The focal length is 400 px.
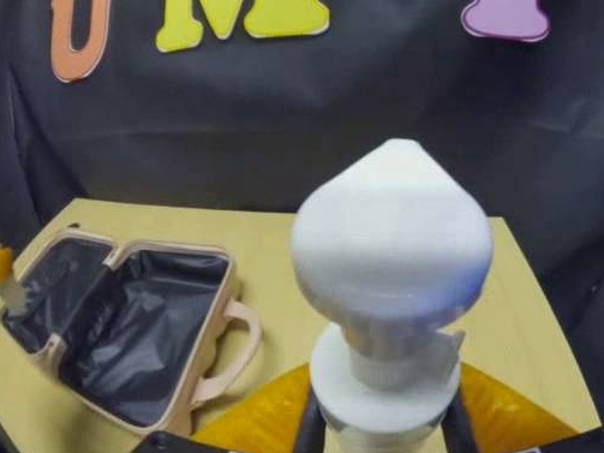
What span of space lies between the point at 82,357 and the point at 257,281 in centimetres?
30.2

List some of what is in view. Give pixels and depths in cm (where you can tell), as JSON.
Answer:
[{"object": "handle", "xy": [231, 358]}, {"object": "white bottle", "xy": [388, 280], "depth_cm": 6.5}]

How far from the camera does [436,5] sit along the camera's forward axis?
53.2cm

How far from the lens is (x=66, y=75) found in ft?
2.272

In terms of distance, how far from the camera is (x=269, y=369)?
454 millimetres

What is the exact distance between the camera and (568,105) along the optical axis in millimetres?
591

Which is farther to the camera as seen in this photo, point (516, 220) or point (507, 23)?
point (516, 220)

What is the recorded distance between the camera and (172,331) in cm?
47.4

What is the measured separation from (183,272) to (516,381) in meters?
0.485

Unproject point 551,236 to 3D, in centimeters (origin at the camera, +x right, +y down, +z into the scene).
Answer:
(55.5, 2.6, 75.8)

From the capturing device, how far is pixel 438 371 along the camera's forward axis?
0.098 m

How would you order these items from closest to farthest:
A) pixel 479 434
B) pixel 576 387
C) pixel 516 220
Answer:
1. pixel 479 434
2. pixel 576 387
3. pixel 516 220

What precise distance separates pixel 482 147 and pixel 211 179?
20.79 inches

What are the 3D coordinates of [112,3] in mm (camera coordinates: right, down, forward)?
(-400, -481, 591)

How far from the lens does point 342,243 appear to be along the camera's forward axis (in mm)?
69

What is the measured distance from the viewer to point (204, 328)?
0.440m

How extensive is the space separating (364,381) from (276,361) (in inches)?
15.67

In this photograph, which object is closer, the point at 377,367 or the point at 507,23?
the point at 377,367
